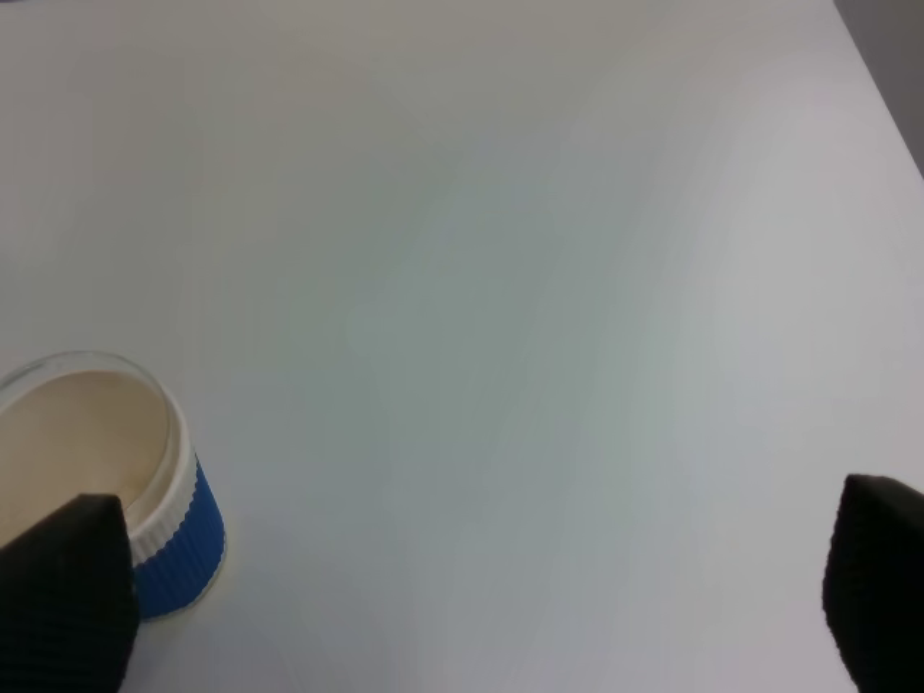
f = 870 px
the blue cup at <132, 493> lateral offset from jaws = Left: 11 cm
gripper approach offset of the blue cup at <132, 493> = 14 cm
